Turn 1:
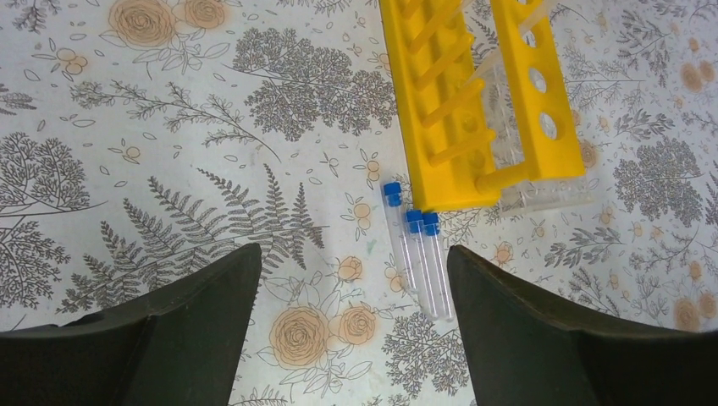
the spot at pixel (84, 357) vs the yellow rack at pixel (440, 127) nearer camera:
The spot at pixel (84, 357)
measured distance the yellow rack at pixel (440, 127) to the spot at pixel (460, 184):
5 centimeters
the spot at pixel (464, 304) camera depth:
13 centimeters
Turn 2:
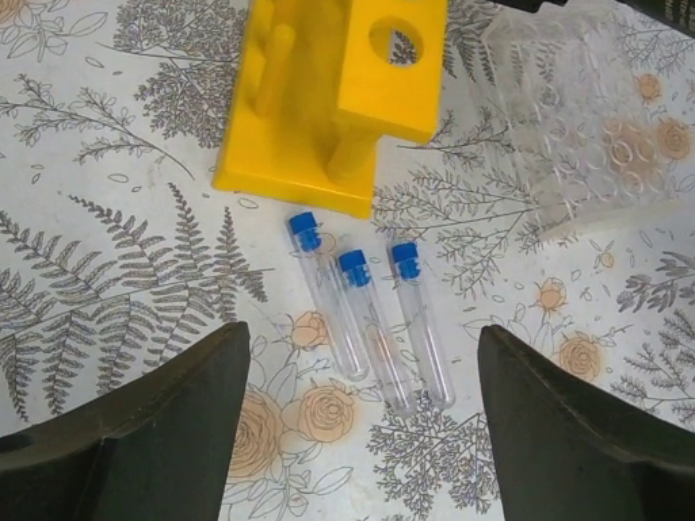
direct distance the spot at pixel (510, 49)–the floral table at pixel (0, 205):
29 centimeters
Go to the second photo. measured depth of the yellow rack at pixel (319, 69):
28 centimeters
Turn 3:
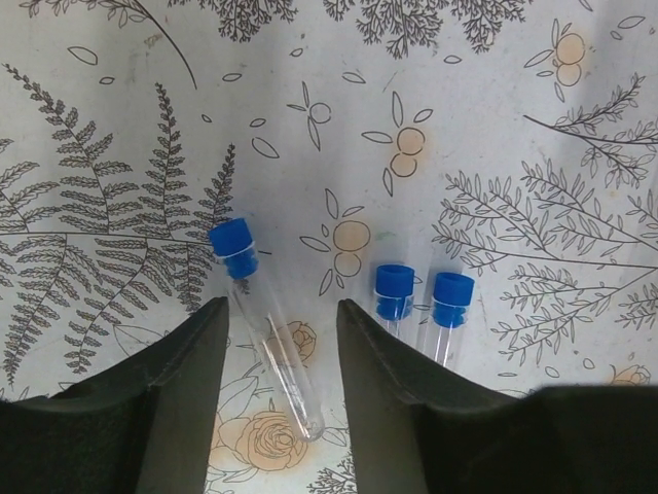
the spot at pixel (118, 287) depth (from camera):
14 centimeters
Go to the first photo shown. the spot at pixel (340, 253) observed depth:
26 centimeters
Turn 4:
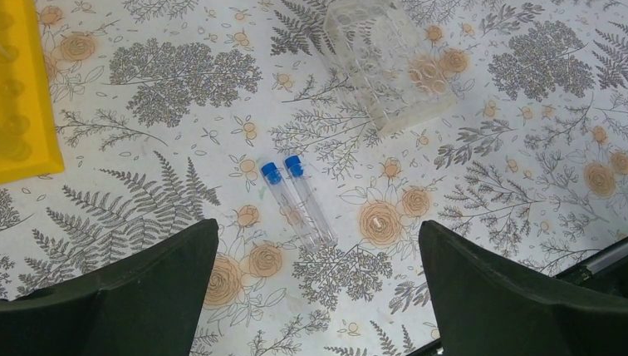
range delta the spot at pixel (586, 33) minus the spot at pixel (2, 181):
16 centimeters
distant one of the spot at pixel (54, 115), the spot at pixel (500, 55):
The spot at pixel (500, 55)
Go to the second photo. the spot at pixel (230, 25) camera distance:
31 centimeters
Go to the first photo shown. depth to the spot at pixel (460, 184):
29 centimeters
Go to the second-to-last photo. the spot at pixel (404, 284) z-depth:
15 centimeters
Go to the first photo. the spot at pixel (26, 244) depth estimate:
20 centimeters
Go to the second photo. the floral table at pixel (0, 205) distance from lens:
26 centimeters
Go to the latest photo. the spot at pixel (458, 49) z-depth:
39 centimeters
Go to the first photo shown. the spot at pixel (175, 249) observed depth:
23 centimeters
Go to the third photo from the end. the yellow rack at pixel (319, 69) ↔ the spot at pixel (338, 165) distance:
5 centimeters
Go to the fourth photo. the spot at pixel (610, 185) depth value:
38 centimeters
